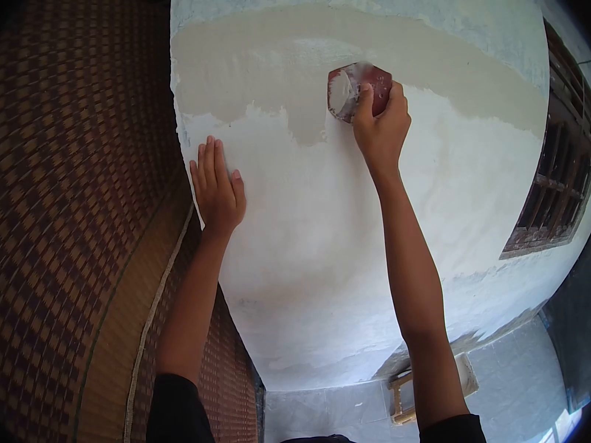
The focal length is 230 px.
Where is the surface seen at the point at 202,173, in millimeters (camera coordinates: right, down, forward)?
(-156, -81, 353)

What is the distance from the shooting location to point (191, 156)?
0.351m

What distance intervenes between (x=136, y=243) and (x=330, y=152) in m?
0.377

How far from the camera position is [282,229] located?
1.482ft

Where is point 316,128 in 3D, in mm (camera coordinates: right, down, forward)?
(34, -148, 341)

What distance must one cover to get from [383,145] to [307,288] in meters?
0.407

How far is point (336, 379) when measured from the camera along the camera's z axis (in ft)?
3.609

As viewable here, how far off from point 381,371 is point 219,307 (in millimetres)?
1027

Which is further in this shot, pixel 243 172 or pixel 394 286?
pixel 243 172

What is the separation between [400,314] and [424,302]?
0.046 metres

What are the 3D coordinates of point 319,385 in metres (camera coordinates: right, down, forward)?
(0.159, 1.024, 1.146)

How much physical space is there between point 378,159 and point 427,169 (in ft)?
0.611

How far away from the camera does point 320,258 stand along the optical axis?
1.637 ft

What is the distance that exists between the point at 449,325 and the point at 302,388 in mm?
963

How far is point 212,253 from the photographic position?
1.211 ft

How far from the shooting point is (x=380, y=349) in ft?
2.805

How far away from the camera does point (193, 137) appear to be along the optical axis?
1.094ft

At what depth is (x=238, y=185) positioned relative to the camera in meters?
0.375

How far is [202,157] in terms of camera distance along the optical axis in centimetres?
34.4
